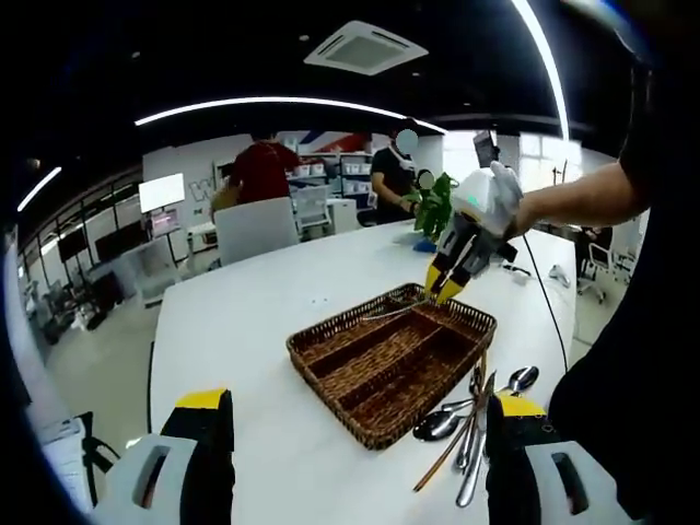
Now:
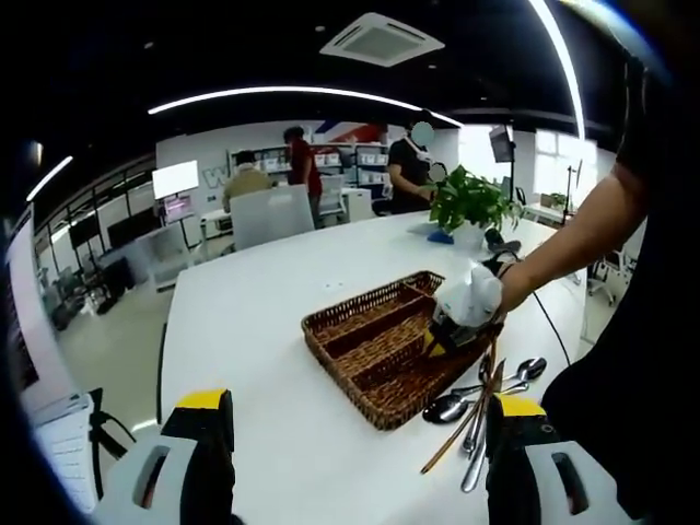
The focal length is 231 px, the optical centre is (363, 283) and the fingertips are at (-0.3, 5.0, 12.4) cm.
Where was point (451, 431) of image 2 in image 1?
[443, 448]
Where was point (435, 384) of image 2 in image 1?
[424, 402]
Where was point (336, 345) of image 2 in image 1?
[322, 364]
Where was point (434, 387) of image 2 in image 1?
[424, 405]
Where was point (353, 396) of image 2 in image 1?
[342, 417]
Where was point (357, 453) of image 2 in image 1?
[346, 474]
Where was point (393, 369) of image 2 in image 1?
[381, 387]
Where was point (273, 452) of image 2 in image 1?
[265, 474]
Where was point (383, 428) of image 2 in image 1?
[373, 448]
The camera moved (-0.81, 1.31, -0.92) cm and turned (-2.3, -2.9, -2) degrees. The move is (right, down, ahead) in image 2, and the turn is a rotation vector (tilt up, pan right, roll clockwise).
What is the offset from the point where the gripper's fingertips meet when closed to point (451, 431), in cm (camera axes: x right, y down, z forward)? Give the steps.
In image 1: (443, 448)
Lens distortion: too large to triangulate
Depth by eye ~ 25.2 cm
Right of the camera ~ 11.9 cm
Down from the camera ~ 20.2 cm
From the fingertips = (right, down, depth) - fingertips = (11.9, 20.2, 25.2) - (-0.3, 5.0, 12.4) = (12.2, 15.2, 12.8) cm
Between the fingers? no
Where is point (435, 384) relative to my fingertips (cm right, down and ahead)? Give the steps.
In image 1: (424, 402)
Lens distortion: too large to triangulate
Depth by eye ~ 28.6 cm
Right of the camera ~ 9.9 cm
Down from the camera ~ 13.9 cm
From the fingertips = (right, down, depth) - fingertips = (9.9, 13.9, 28.6) - (-0.3, 5.0, 12.4) = (10.2, 8.9, 16.2) cm
Between the fingers? no
